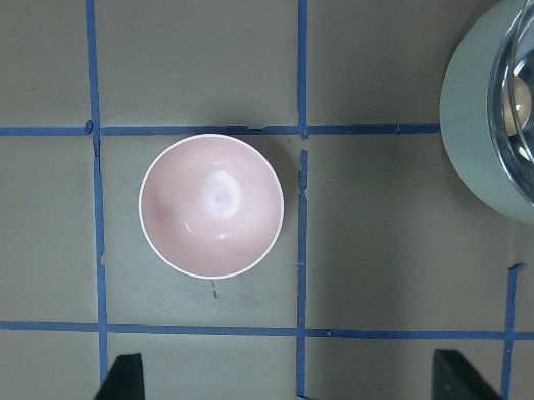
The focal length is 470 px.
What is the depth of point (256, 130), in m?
0.538
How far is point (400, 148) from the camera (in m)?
0.532
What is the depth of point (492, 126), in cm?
40.5
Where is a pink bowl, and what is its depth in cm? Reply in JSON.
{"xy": [211, 198], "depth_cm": 54.0}
